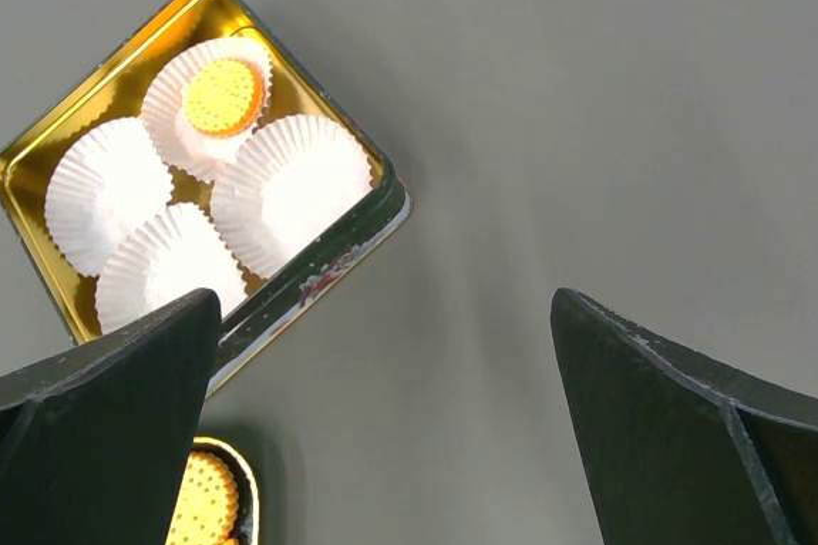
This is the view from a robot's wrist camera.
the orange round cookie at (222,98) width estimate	0.05 m.
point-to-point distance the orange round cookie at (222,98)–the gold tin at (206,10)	0.05 m.
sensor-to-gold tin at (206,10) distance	0.32 m.
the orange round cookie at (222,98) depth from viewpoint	0.32 m.
